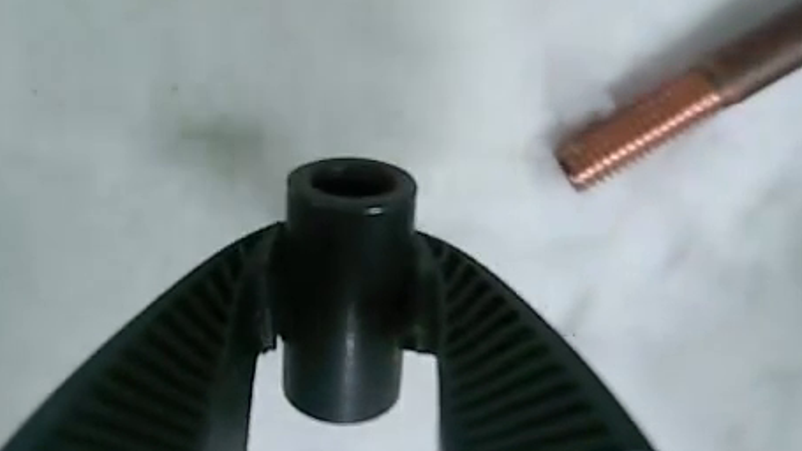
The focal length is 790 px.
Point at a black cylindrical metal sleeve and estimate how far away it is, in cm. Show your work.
Location: (344, 261)
Edges: (340, 422), (347, 159)
Size in pixels = √((347 − 340)² + (422 − 159)²) = 263 px
Real size ≈ 4.1 cm
Distance from the camera = focal length × real size / size in pixels = 790 × 4.1 / 263 = 12.3 cm
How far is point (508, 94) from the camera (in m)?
0.141
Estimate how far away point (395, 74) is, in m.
0.140
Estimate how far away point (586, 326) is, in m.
0.154
